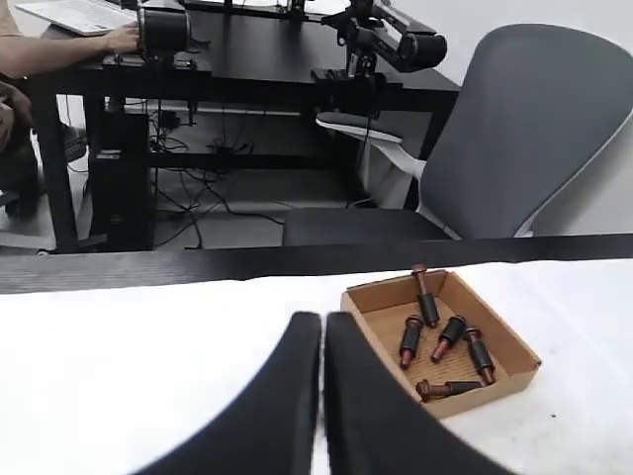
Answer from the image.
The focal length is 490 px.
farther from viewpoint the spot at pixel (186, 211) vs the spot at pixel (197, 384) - The spot at pixel (186, 211)
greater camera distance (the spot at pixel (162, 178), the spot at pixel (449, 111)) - The spot at pixel (162, 178)
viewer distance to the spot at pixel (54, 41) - 116.4 cm
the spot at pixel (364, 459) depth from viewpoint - 6.1 cm
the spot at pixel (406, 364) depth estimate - 50.8 cm
